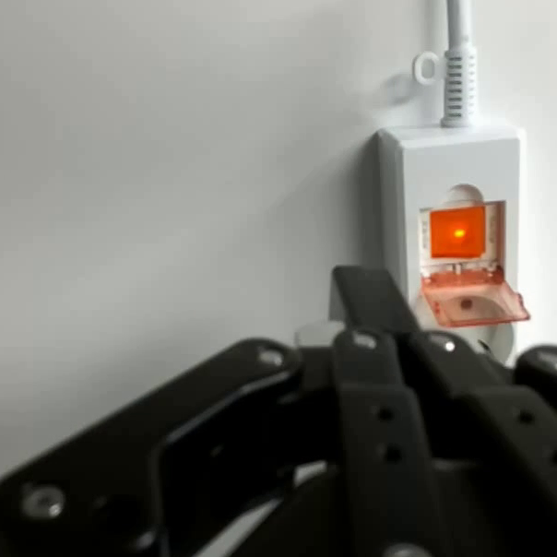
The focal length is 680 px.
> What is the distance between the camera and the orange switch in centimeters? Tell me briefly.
Relative to the camera, the orange switch sits at a depth of 27.8 centimetres.
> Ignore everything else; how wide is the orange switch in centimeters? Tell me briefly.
Edge to edge, the orange switch spans 2.3 centimetres.
